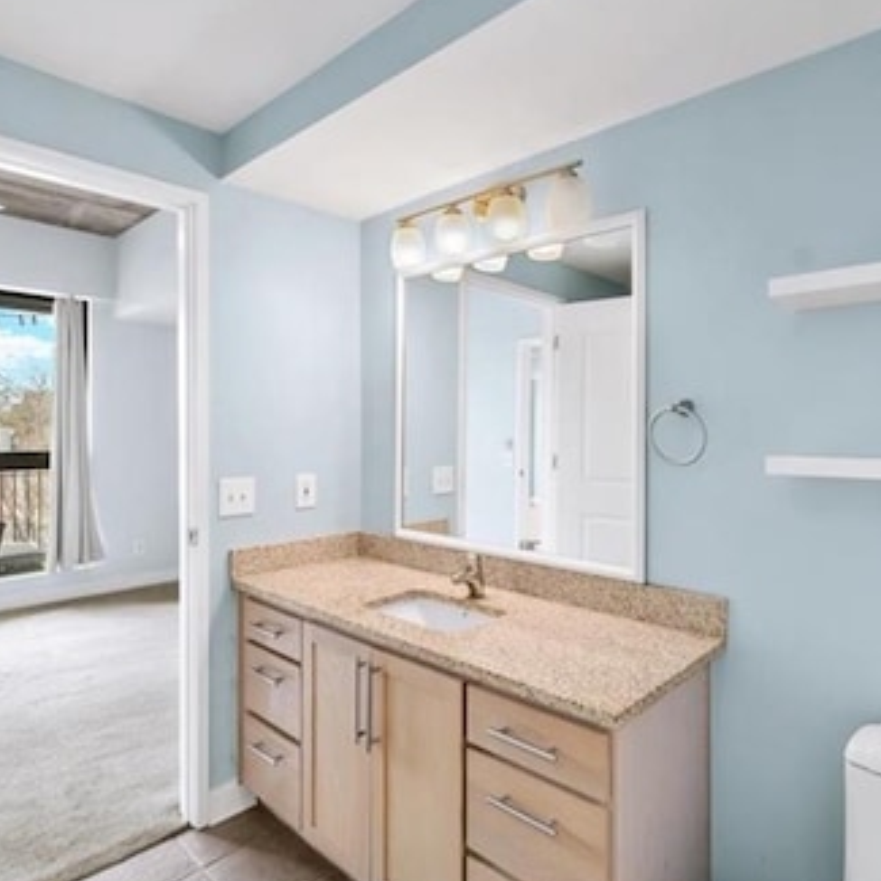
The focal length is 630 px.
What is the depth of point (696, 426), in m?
1.722
